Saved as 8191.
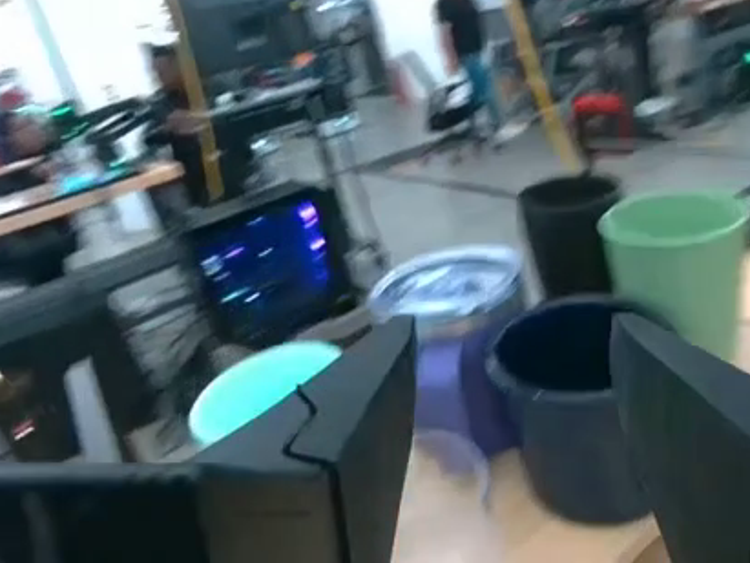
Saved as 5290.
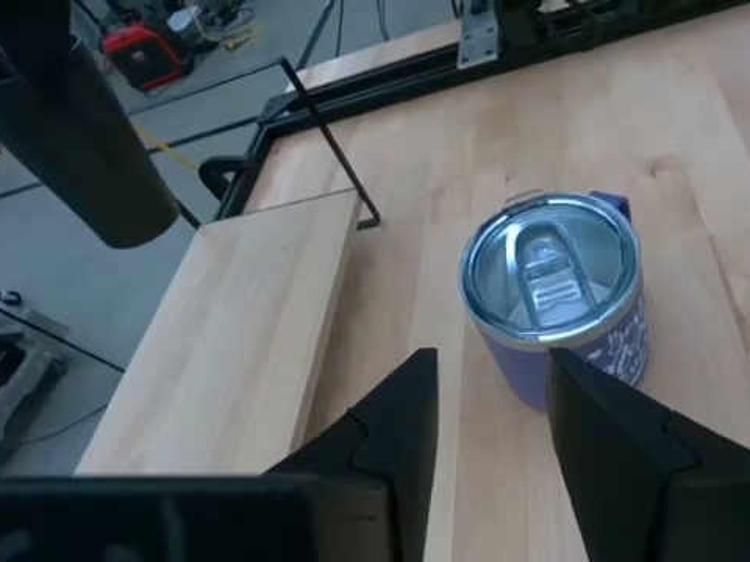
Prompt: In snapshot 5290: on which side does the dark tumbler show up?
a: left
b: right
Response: a

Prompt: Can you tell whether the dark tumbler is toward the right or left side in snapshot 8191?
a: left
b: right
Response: b

